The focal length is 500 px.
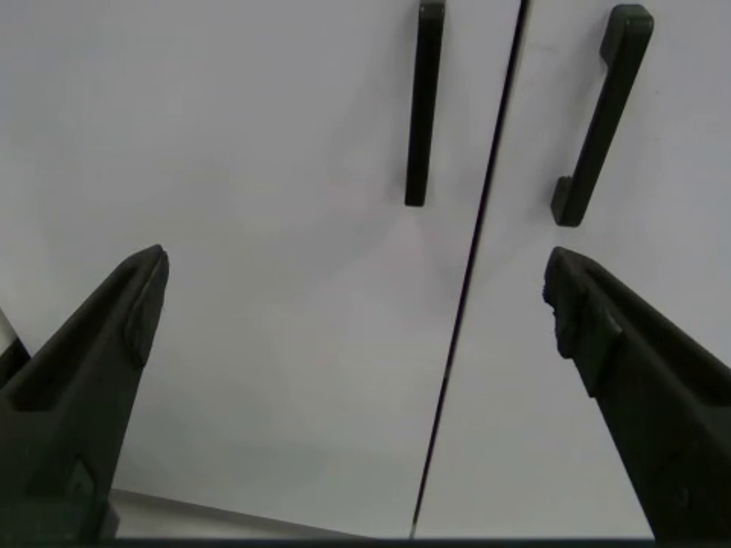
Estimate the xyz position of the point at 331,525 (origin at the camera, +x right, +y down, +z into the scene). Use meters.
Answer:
(-0.039, 0.278, 0.540)

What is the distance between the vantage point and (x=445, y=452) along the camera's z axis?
0.42 metres

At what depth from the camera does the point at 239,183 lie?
307 millimetres

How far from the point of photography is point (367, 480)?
0.47 meters

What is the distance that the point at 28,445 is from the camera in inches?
2.55

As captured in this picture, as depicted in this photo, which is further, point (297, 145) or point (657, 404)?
point (297, 145)

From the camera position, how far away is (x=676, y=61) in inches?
8.94

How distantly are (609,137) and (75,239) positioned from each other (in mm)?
354

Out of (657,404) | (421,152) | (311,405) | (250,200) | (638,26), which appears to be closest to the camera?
(657,404)

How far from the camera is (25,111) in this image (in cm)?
28.9

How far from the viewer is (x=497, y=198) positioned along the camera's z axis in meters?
0.28

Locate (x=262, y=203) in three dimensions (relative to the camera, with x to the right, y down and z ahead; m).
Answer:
(-0.067, -0.045, 0.314)

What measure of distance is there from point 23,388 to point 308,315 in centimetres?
28.6

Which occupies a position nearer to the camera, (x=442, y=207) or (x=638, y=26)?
(x=638, y=26)

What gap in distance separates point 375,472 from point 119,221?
31.4 cm

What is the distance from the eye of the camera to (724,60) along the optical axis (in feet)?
0.74

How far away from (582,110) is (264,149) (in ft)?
0.56

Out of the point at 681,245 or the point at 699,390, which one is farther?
the point at 681,245

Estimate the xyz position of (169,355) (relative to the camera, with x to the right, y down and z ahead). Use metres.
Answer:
(-0.169, 0.071, 0.414)

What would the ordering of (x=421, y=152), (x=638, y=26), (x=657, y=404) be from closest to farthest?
(x=657, y=404) → (x=638, y=26) → (x=421, y=152)

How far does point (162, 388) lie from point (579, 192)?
0.38 metres

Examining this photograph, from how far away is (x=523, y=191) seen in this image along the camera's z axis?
0.27 meters

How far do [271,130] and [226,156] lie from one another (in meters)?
0.04
